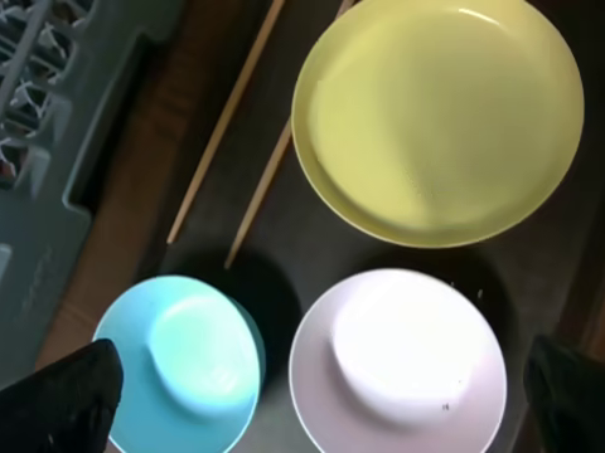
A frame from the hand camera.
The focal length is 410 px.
The horizontal and vertical correction to target the yellow plate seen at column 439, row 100 is 0.086 m to the right and 0.032 m up.
The lateral correction needed for the light blue bowl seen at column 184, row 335 is to the left.
